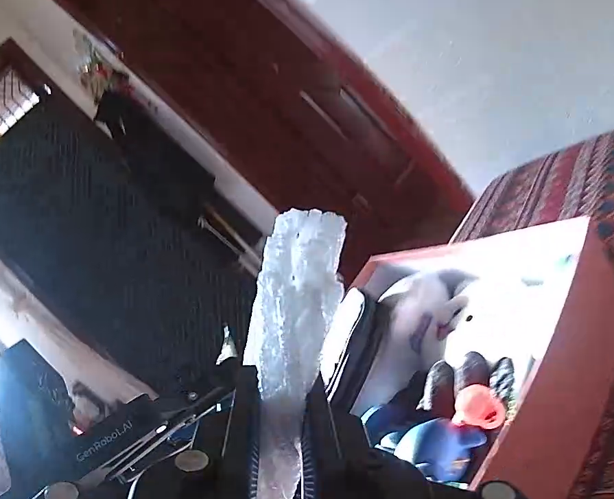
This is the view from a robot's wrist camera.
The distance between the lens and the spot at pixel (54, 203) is 76.9 inches.
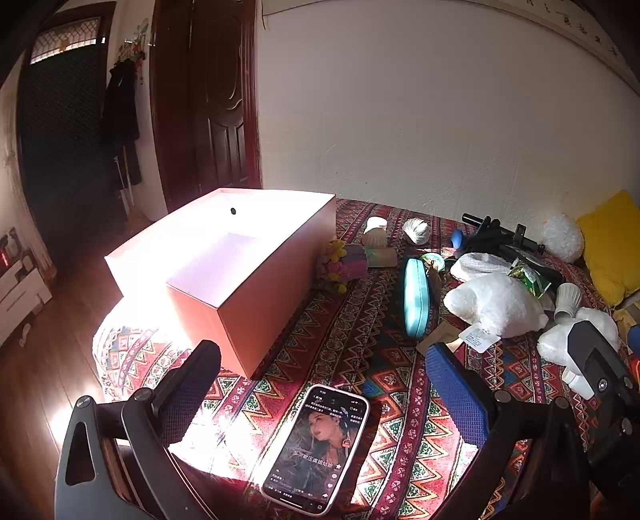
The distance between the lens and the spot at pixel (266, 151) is 38.9 inches.
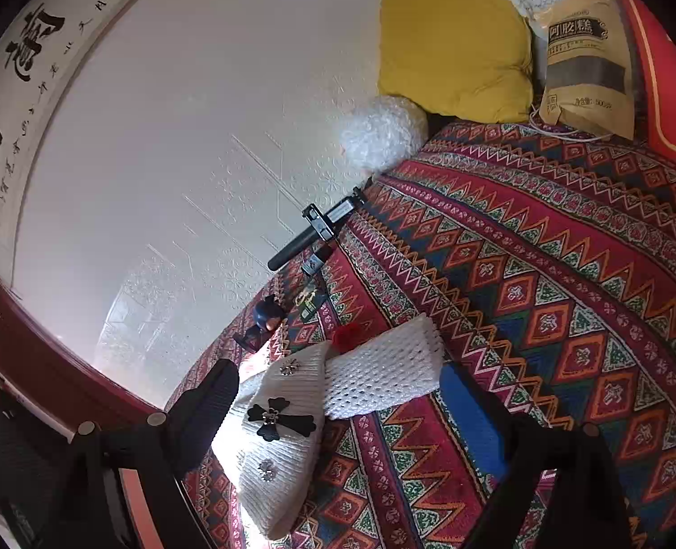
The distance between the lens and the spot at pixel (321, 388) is 9.7 inches.
